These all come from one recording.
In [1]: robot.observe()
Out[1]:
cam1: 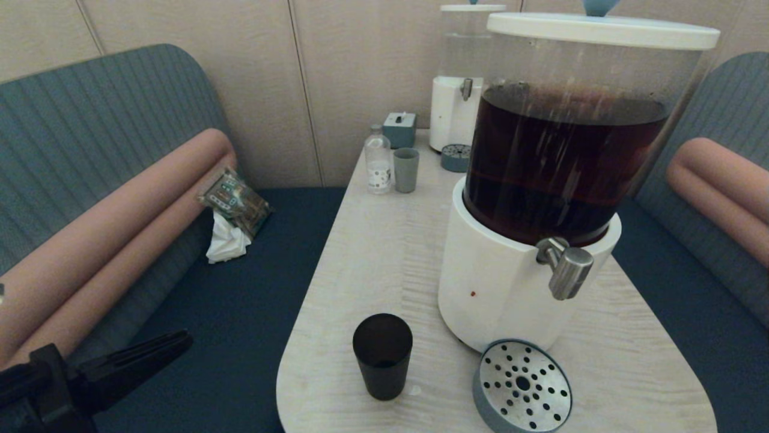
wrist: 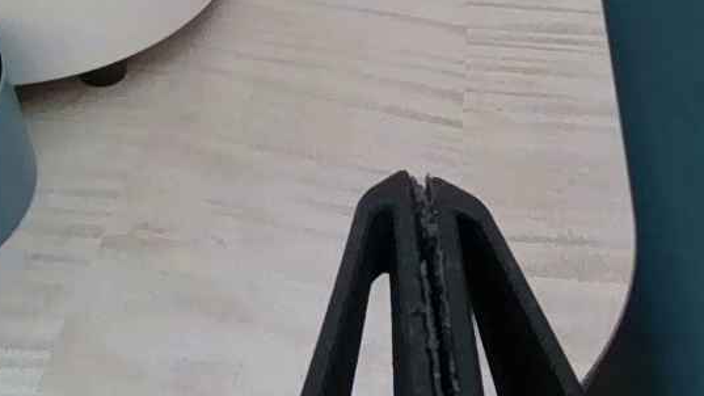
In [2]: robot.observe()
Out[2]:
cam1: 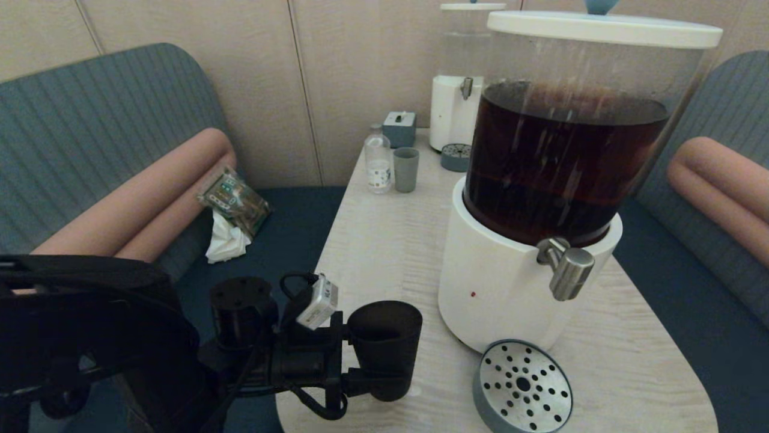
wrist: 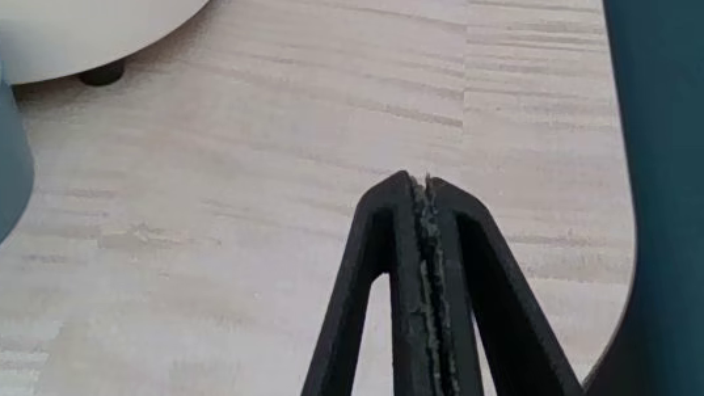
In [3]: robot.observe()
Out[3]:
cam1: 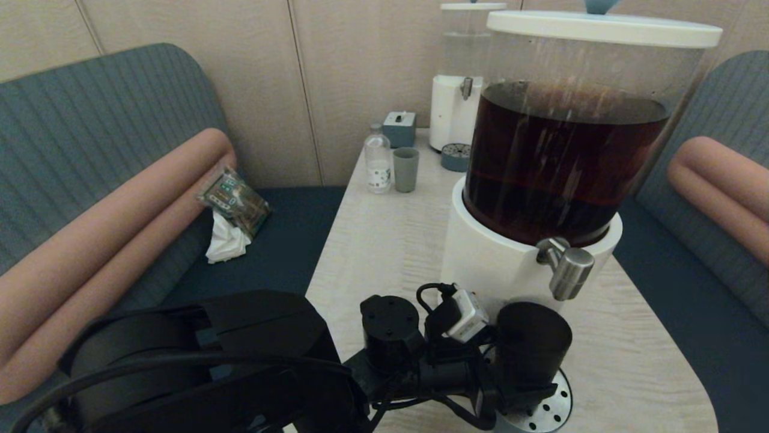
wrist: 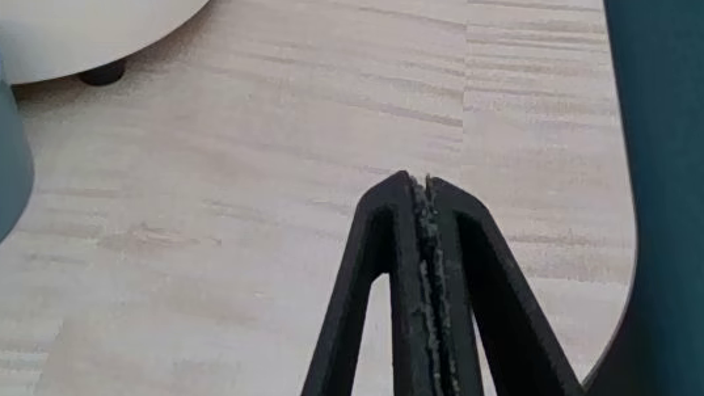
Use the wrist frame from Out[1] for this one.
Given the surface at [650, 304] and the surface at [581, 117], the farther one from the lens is the surface at [650, 304].
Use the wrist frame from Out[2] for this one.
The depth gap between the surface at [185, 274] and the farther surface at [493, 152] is 49 mm.
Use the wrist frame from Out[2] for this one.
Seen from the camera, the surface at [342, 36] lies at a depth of 399 mm.
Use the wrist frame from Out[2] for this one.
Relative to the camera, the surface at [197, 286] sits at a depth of 291 mm.
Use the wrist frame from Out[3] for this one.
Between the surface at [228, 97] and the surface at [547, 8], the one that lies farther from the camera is the surface at [547, 8].
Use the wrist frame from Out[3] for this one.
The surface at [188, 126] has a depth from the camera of 350 mm.
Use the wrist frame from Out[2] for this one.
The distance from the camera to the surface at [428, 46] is 395 mm.
